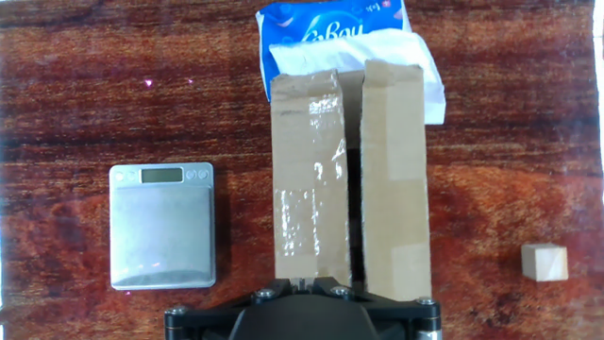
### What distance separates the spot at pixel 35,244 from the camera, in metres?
Around 0.453 meters.

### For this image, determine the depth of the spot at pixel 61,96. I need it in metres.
Around 0.456 meters.

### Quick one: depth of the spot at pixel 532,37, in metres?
Around 0.447 meters.

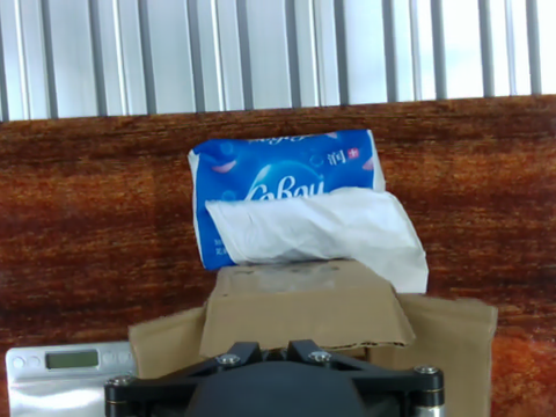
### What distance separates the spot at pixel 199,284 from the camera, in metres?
Around 0.435 meters.

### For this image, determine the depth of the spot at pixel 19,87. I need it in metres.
Around 0.428 meters.

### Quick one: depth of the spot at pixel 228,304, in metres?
Around 0.300 meters.

